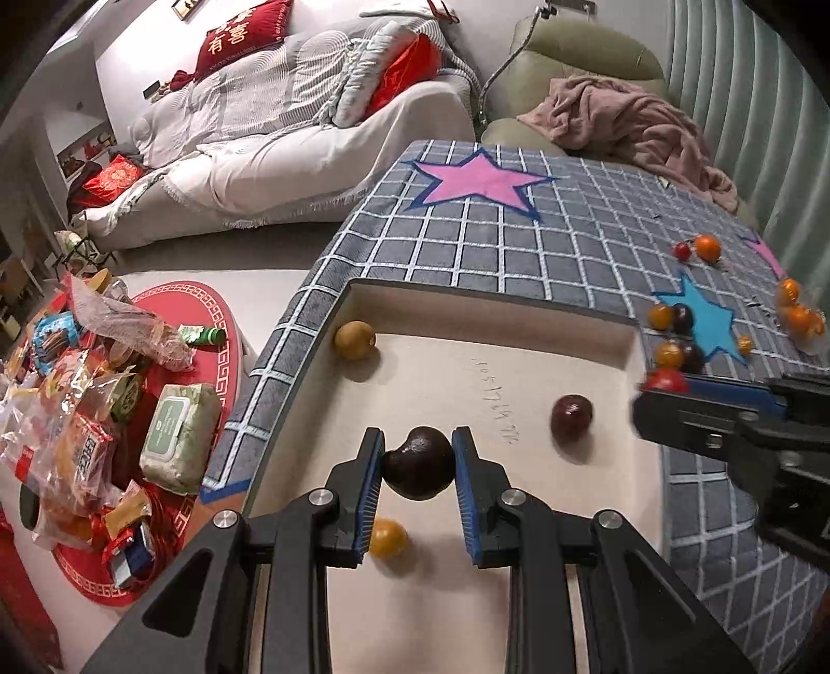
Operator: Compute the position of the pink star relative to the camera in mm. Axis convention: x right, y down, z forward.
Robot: [85, -241, 387]
